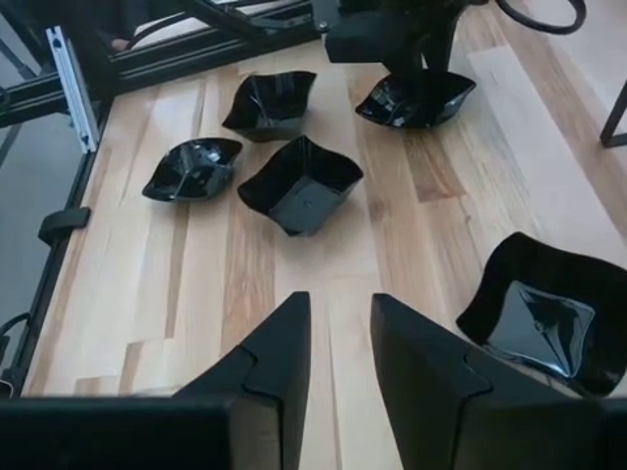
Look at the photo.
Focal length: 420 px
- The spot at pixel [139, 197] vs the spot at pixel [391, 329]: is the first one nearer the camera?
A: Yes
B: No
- B: No
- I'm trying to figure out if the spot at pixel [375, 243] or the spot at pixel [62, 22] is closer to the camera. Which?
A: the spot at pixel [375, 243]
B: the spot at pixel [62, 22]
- A: the spot at pixel [375, 243]
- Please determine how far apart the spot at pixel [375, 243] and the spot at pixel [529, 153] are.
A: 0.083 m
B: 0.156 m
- B: 0.156 m
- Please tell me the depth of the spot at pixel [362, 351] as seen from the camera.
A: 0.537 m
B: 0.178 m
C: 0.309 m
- C: 0.309 m
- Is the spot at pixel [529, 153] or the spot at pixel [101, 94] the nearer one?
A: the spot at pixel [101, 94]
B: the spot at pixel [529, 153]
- B: the spot at pixel [529, 153]
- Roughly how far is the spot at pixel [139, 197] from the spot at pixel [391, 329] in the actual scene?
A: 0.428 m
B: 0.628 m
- A: 0.428 m
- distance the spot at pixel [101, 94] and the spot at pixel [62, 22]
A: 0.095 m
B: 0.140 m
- A: 0.095 m
